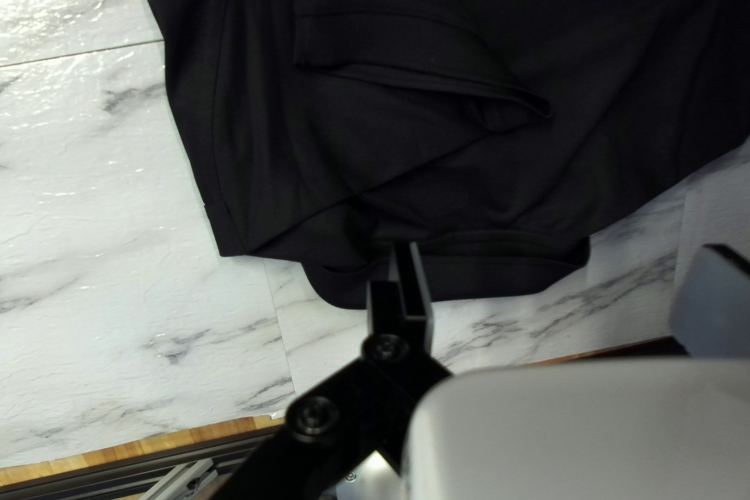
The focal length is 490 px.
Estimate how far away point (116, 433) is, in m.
0.372
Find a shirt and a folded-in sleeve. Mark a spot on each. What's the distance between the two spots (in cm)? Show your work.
Shirt: at (637, 139), depth ≈ 32.3 cm
Folded-in sleeve: at (415, 64), depth ≈ 28.0 cm
Difference across the image ≈ 15.7 cm
Depth difference = 32.3 - 28.0 = 4.3 cm
Straight-line distance = sqrt(difference across the image^2 + depth difference^2) = sqrt(15.7^2 + 4.3^2) = 16.3 cm
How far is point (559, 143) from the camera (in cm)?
31.3
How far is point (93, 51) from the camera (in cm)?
27.2
